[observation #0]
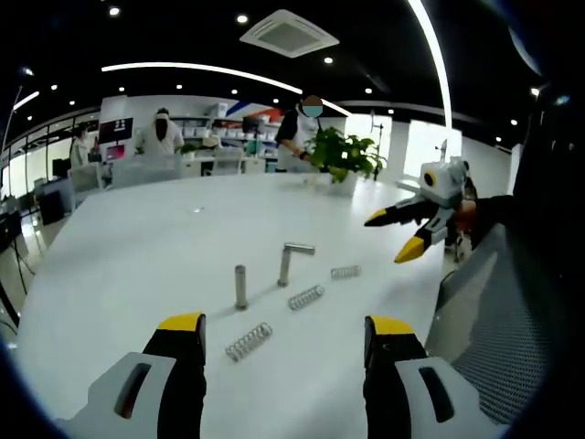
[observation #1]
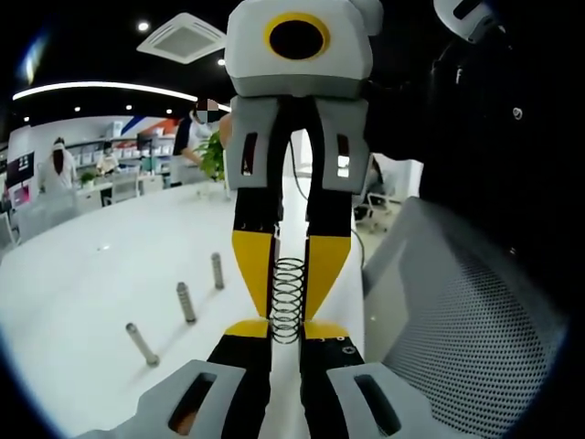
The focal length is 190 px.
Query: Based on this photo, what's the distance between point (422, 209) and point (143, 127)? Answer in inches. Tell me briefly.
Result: Roughly 208.6 inches in a straight line.
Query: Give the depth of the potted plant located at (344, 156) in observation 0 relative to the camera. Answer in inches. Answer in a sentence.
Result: The depth is 31.6 inches.
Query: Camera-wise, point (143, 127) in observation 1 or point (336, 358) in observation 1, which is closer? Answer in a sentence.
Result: Point (336, 358) in observation 1 is nearer.
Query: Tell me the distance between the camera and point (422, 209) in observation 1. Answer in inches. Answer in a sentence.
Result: It's about 9.7 inches away.
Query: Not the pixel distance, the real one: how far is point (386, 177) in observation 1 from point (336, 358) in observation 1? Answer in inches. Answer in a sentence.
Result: The distance is about 171.5 inches.
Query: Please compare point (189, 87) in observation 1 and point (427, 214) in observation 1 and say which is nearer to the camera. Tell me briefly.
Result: point (427, 214) in observation 1
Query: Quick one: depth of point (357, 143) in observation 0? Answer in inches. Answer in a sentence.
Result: The camera is 30.1 inches from point (357, 143) in observation 0.
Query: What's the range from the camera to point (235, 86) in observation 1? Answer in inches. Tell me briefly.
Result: Somewhere near 3.5 inches.
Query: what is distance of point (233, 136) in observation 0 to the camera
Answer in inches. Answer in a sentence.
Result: Its depth is about 162.9 inches.
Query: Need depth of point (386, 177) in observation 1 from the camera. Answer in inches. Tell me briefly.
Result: 146.8 inches.
